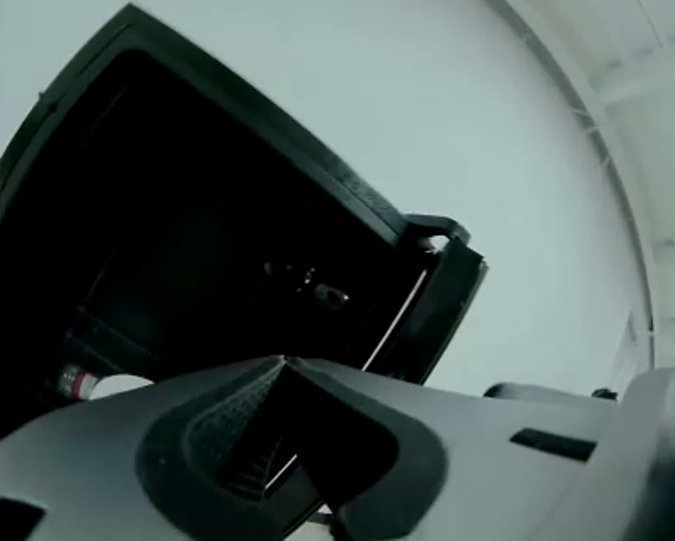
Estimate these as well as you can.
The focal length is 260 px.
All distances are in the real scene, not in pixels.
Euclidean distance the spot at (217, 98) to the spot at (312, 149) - 87 mm.
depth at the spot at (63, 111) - 101 mm.
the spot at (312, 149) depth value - 195 mm.
